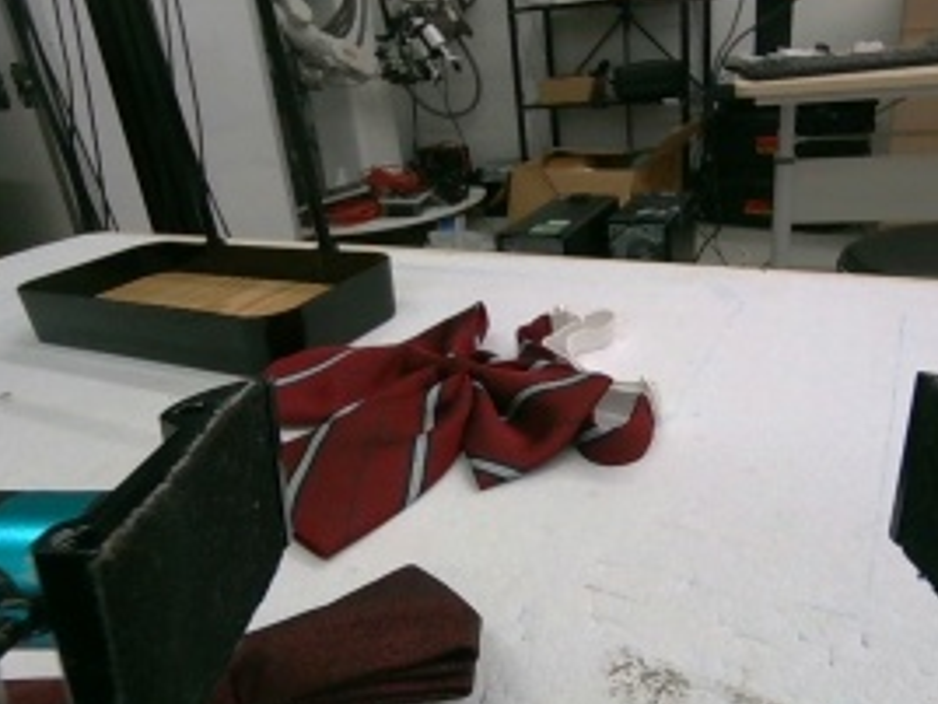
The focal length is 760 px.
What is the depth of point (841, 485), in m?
0.227
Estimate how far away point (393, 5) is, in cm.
299.7
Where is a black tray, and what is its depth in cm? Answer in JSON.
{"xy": [187, 337], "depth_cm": 35.2}
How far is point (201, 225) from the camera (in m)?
1.451
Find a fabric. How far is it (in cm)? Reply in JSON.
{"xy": [414, 401], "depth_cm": 28.2}
